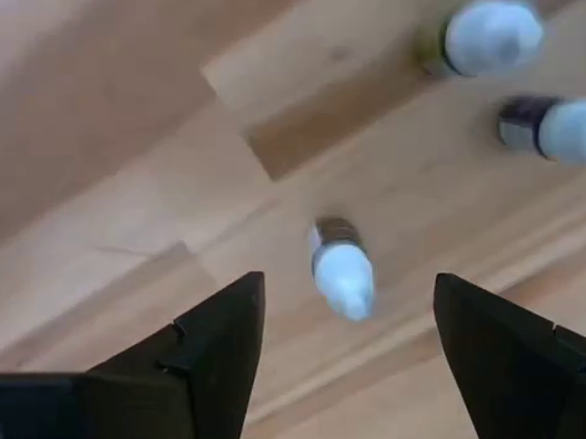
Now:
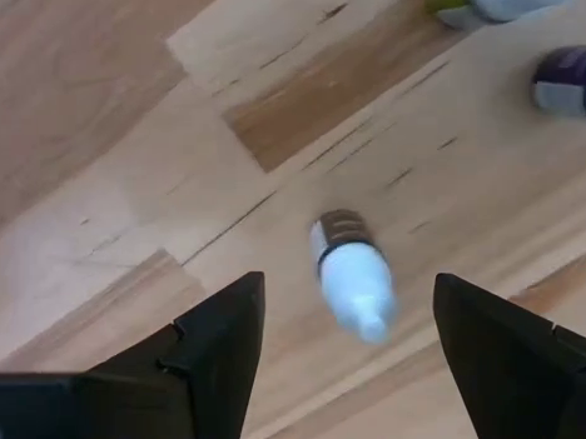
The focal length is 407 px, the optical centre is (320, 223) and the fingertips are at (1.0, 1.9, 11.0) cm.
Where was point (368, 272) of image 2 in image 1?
[356, 269]
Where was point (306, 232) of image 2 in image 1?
[304, 231]
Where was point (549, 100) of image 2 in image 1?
[509, 137]
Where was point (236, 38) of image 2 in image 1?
[258, 70]
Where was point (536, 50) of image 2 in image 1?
[500, 97]
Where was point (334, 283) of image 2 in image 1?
[327, 278]
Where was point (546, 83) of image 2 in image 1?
[507, 124]
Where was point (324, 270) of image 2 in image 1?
[318, 267]
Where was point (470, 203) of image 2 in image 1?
[445, 216]
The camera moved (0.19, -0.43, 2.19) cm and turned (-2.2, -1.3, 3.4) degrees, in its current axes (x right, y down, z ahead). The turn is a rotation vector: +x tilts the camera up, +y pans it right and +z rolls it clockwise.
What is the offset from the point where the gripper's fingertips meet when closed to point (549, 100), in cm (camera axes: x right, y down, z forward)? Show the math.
Same point in image 1: (509, 137)
Lens distortion: small
With the camera's turn undone = (509, 137) rotated by (2.2, 1.3, -3.4) degrees = (516, 108)
Shift in x = 516 - 549 = -33 px
Pixels from centre = 516 - 320 = 196 px
Depth = (focal length · move right - pixels from centre · move ahead) / shift = (407 · 0.19 - 196 · 2.19) / (-33) = (77.33 - 429.24) / (-33) = -351.91 / (-33) = 10.7 cm
Right of the camera = (x - centre x) · depth / focal length = (549 - 320) · 10.7 / 407 = 6.0 cm
Down from the camera = (y - centre y) · depth / focal length = (100 - 223) · 10.7 / 407 = -3.2 cm
From the fingertips = (right, down, depth) - fingertips = (6.0, -3.2, 10.7) - (1.0, 1.9, 11.0) = (5.0, -5.1, -0.3) cm
Would the fingertips close on that exact spot? no
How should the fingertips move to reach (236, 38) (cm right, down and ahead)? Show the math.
Same point in image 1: (258, 70)
Lens distortion: small
With the camera's turn undone = (258, 70) rotated by (2.2, 1.3, -3.4) degrees = (257, 56)
Shift in x = 257 - 236 = 21 px
Pixels from centre = 257 - 320 = -63 px
Depth = (focal length · move right - pixels from centre · move ahead) / shift = (407 · 0.19 - (-63) · 2.19) / 21 = (77.33 - (-137.97)) / 21 = 215.3 / 21 = 10.3 cm
Right of the camera = (x - centre x) · depth / focal length = (236 - 320) · 10.3 / 407 = -2.1 cm
Down from the camera = (y - centre y) · depth / focal length = (38 - 223) · 10.3 / 407 = -4.7 cm
From the fingertips = (right, down, depth) - fingertips = (-2.1, -4.7, 10.3) - (1.0, 1.9, 11.0) = (-3.1, -6.6, -0.7) cm
Would the fingertips close on that exact spot? no
